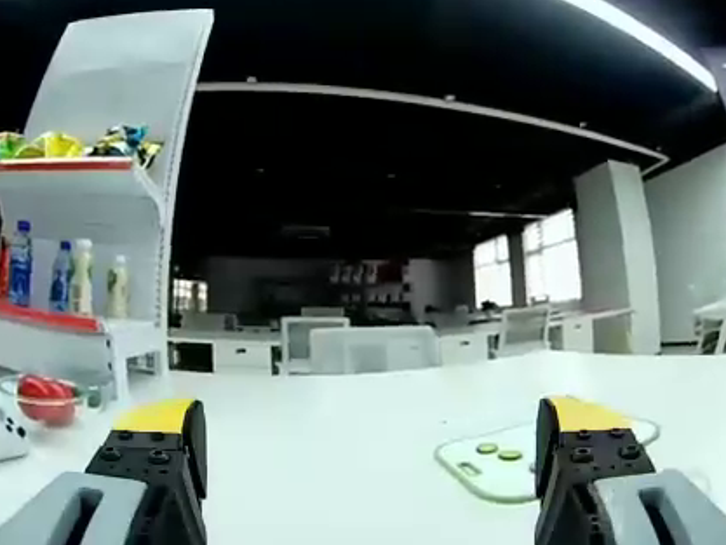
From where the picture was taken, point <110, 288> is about 831 mm away.
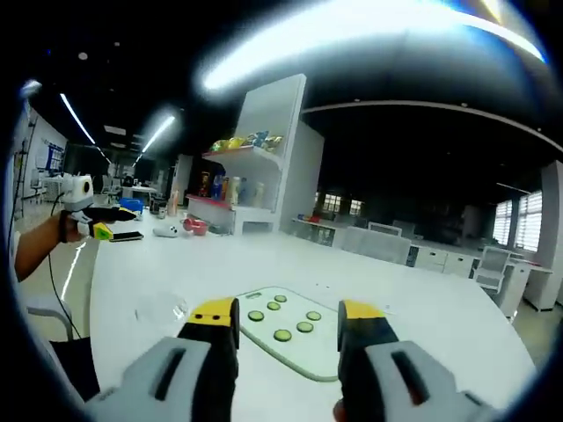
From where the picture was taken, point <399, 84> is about 1829 mm away.
